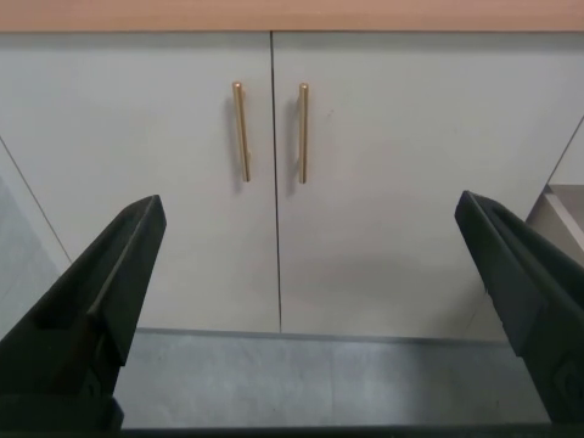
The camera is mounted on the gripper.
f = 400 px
Query: Which is at a greater distance from the camera, the spot at (x=505, y=68) or the cabinet doors at (x=383, y=183)? Format: JSON
Result: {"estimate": "cabinet doors at (x=383, y=183)"}
Query: Between the spot at (x=347, y=213) and the cabinet doors at (x=383, y=183), what's the distance? In mm, please. Format: JSON
Result: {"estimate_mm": 66}
Query: What's the camera's distance to the spot at (x=201, y=85)? In mm, please. Format: JSON
Result: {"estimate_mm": 432}
Query: Work out how far the spot at (x=388, y=189) is from the camera's viewpoint. In mm, please. Format: JSON
Result: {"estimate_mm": 519}
Query: Check which of the spot at (x=347, y=213) and the spot at (x=366, y=37) is farther from the camera. Format: JSON
Result: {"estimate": "spot at (x=347, y=213)"}
